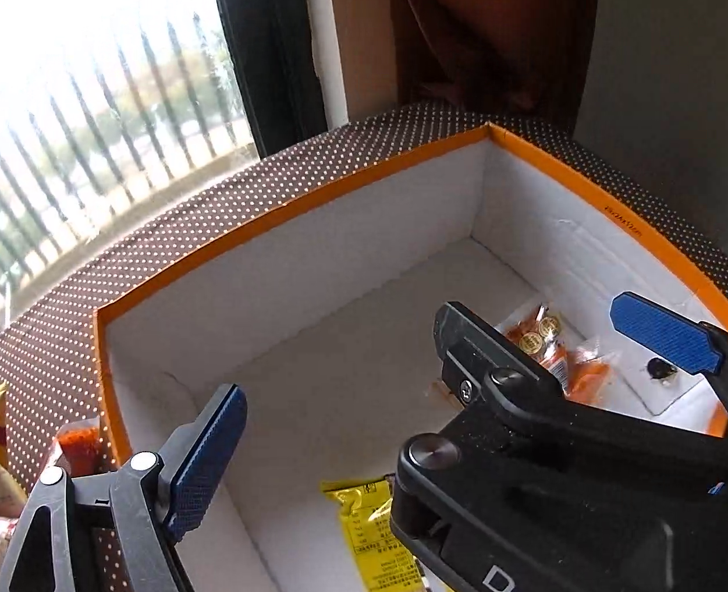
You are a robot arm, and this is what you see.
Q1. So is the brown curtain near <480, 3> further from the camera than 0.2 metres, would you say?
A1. Yes

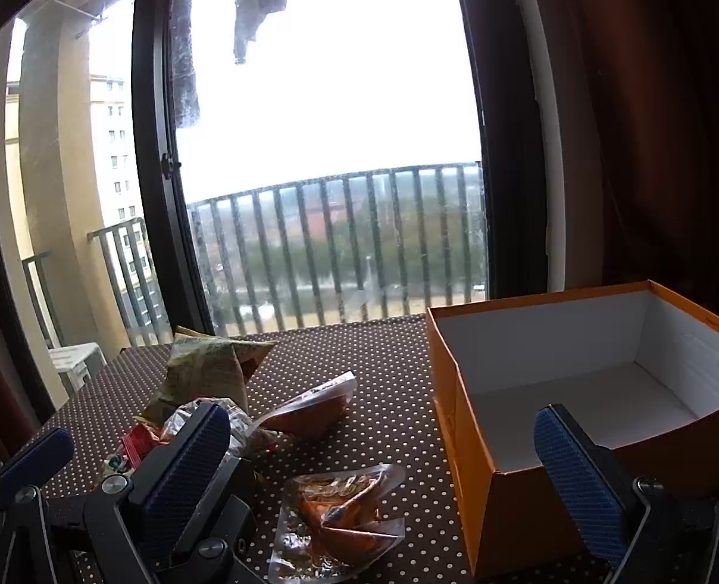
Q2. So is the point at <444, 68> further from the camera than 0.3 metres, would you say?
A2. Yes

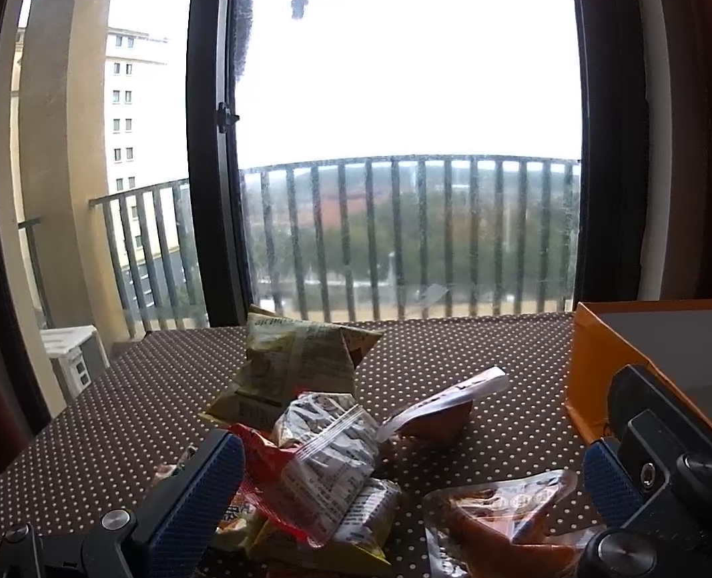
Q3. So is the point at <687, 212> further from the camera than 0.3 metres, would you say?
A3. Yes

